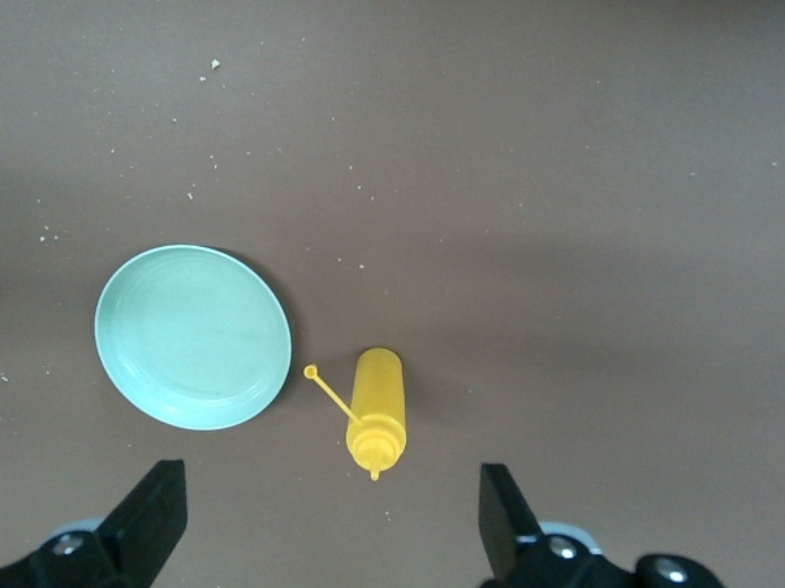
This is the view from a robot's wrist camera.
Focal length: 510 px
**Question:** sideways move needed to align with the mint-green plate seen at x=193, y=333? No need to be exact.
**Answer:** 17 cm left.

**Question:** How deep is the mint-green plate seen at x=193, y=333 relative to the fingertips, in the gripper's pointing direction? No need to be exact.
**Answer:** 36 cm.

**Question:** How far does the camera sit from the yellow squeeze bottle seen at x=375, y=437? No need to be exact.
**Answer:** 39 cm.

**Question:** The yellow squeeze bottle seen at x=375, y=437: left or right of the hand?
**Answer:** Right.

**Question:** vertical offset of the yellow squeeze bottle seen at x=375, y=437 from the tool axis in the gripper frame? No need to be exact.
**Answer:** 8 cm down.

